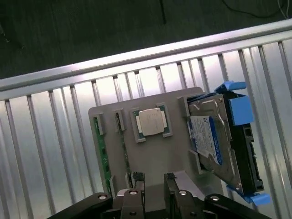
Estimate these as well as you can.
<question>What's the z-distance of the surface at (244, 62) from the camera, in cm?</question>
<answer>About 33.8 cm.</answer>
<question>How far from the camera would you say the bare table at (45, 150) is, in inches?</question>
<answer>Its depth is about 12.4 in.</answer>
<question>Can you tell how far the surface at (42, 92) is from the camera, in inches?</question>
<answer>Roughly 12.6 in from the viewpoint.</answer>
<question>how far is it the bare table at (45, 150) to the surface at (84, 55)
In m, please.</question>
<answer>About 0.974 m, straight-line.</answer>
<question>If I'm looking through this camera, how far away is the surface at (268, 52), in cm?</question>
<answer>Roughly 33.9 cm.</answer>
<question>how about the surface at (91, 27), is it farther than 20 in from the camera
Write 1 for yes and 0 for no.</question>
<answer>1</answer>
